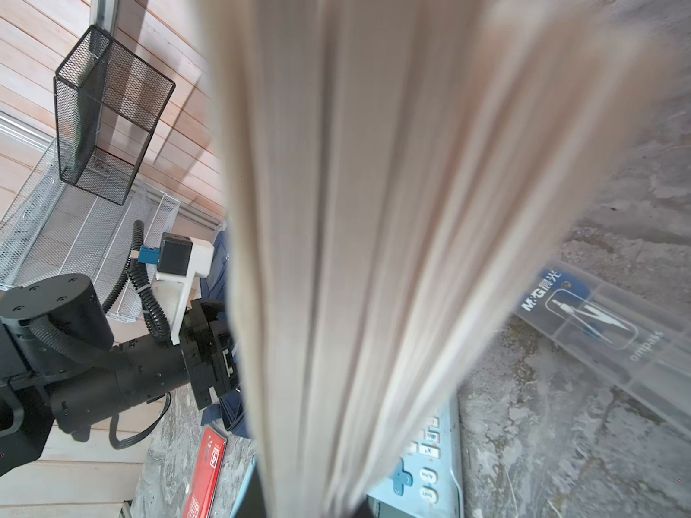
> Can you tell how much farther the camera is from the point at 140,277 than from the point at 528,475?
3.5 centimetres.
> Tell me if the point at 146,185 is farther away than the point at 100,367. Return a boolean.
True
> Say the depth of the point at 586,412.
18.8 centimetres.
